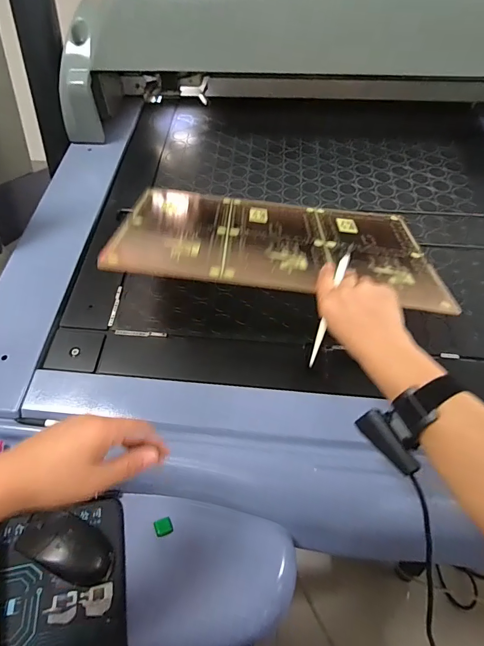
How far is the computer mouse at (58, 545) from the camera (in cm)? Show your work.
Edges: (27, 524), (110, 572)
Actual span ≈ 10.9 cm
Span in pixels = √((110 − 27)² + (572 − 524)²) = 96 px
Focal length ≈ 380 px
Distance from the camera = focal length × actual span ÷ span in pixels = 380 × 10.9 ÷ 96 = 43.1 cm
